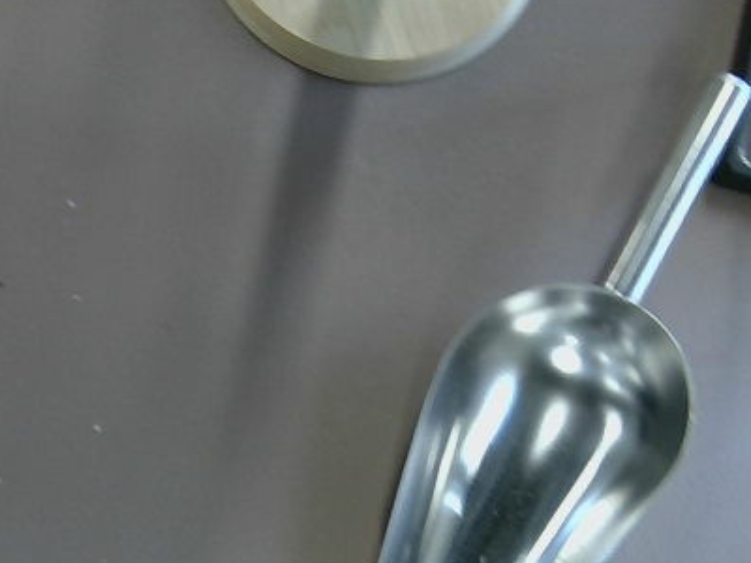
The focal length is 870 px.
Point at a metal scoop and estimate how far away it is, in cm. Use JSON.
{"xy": [551, 428], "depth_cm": 33.9}
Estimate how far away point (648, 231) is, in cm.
32.3
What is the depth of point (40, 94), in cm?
35.8
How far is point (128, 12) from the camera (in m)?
0.36
